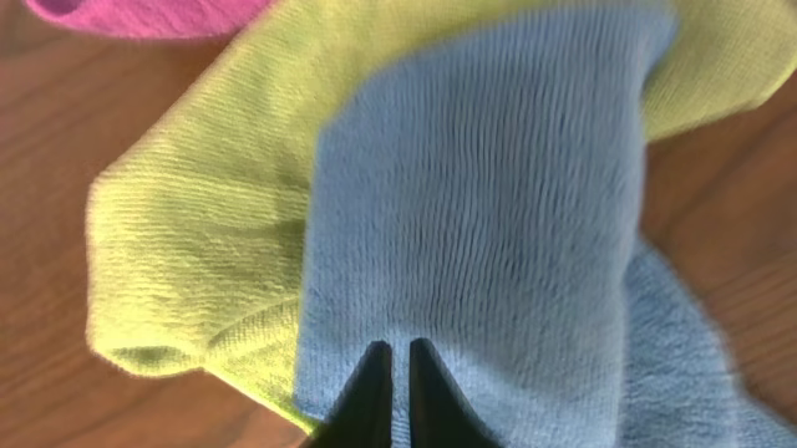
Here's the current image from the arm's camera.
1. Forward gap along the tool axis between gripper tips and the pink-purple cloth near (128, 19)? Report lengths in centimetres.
11.0 cm
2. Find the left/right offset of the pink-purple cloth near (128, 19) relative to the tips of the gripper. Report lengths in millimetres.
109 mm to the left
